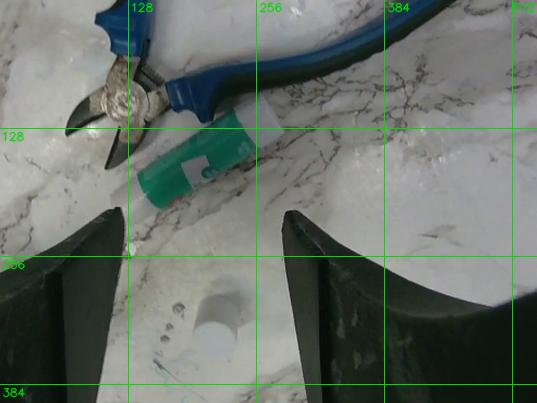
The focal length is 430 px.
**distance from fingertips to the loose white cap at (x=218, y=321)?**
The gap from the gripper tips to the loose white cap at (x=218, y=321) is around 5.9 cm.

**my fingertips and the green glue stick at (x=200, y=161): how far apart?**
The straight-line distance between the gripper tips and the green glue stick at (x=200, y=161) is 2.7 cm.

